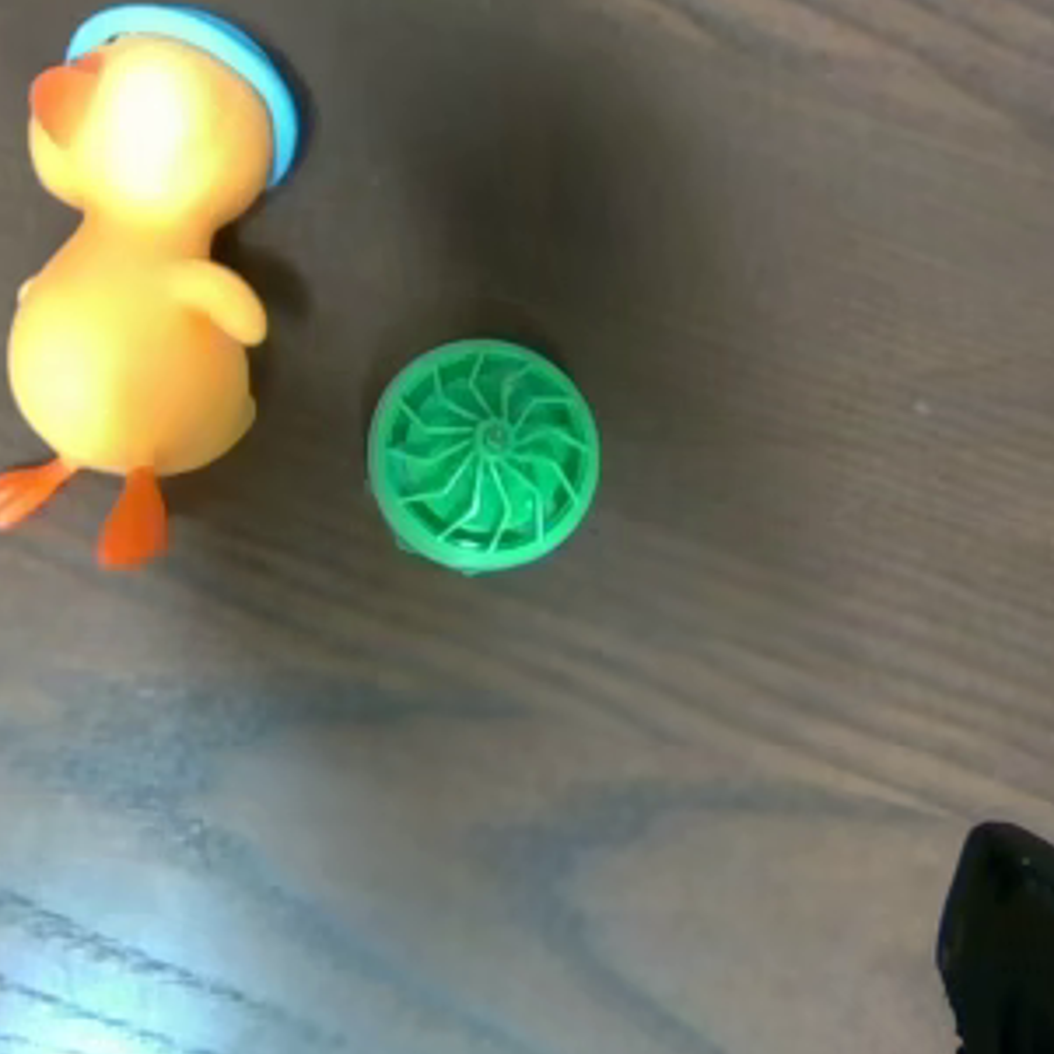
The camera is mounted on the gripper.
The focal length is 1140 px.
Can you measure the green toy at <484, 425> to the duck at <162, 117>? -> ~9.4 centimetres
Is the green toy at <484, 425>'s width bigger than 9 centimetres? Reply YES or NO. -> NO
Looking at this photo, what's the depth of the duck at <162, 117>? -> ~23.6 centimetres
